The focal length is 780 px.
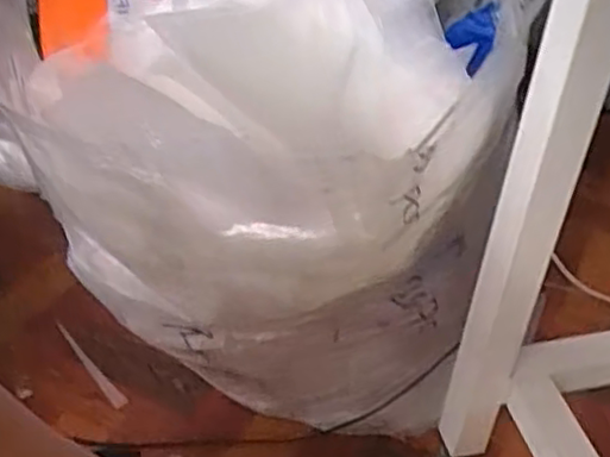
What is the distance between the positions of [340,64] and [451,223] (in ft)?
0.683

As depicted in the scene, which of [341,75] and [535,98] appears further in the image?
[341,75]

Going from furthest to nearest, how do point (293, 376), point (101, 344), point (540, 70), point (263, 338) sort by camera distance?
1. point (101, 344)
2. point (293, 376)
3. point (263, 338)
4. point (540, 70)

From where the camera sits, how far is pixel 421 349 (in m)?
0.929

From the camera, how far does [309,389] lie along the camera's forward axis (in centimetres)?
95.2

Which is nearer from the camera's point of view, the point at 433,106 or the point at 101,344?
the point at 433,106

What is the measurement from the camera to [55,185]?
73.6 cm

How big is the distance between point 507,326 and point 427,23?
0.335m

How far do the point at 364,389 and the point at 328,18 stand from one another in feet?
1.456

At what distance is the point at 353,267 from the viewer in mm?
667

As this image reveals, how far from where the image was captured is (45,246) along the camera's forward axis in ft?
4.148

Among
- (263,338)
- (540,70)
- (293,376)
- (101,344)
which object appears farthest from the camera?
(101,344)

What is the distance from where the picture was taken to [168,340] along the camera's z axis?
2.778ft

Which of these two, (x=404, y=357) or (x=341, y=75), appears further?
(x=404, y=357)

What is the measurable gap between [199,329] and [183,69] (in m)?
0.268

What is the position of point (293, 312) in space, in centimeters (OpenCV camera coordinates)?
(-1.1, 7.8, 72.9)

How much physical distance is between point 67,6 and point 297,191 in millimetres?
399

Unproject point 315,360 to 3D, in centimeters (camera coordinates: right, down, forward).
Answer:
(1.2, 14.9, 88.4)

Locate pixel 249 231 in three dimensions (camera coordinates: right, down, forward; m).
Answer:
(-0.046, 0.002, 0.635)

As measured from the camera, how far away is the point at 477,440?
855 mm

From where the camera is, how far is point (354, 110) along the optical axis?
826 millimetres

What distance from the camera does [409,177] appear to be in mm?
583

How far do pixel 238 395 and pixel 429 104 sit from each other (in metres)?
0.442
